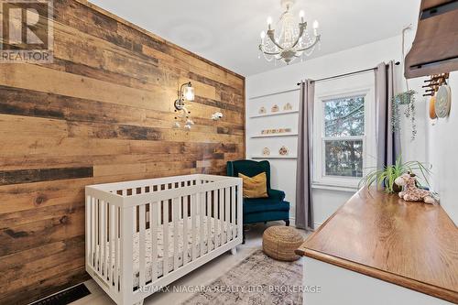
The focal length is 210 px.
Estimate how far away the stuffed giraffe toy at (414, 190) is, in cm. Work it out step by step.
Edge pixels: (404, 173), (432, 204)
Actual size ≈ 29.9 cm
Apparent size = sqrt((432 - 404)^2 + (204 - 173)^2) = 42 px
Depth = focal length * actual size / apparent size = 210 * 29.9 / 42 = 149.5 cm
